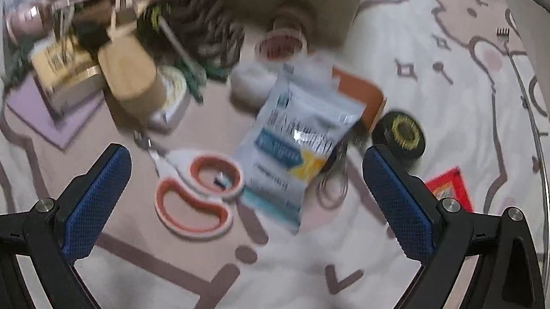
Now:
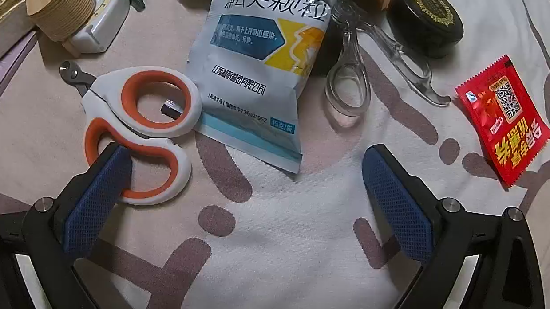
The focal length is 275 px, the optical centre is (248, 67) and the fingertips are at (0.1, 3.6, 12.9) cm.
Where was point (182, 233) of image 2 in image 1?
[223, 260]
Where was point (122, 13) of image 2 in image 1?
[186, 104]
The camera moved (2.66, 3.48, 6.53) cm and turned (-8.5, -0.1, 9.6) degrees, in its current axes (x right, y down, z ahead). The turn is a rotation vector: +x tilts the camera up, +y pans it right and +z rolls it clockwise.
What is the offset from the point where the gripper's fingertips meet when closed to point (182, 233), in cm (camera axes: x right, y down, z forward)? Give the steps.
Match in image 1: (223, 260)
Lens distortion: too large to triangulate
Depth by eye ≈ 8.4 cm
Right of the camera ≈ -2.4 cm
Down from the camera ≈ 6.0 cm
Offset = (right, down, depth) - fingertips = (-2.4, 6.0, 8.4) - (0.1, 3.6, 12.9) = (-2.5, 2.4, -4.5) cm
If I closed now, would that point be between the fingertips? maybe
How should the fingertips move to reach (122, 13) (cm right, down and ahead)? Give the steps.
Match in image 1: (186, 104)
Lens distortion: too large to triangulate
Depth by eye ≈ 13.6 cm
Right of the camera ≈ -6.9 cm
Down from the camera ≈ -2.9 cm
Offset = (right, down, depth) - fingertips = (-6.9, -2.9, 13.6) - (0.1, 3.6, 12.9) = (-7.0, -6.5, 0.7) cm
If I closed now, would that point be between the fingertips? no
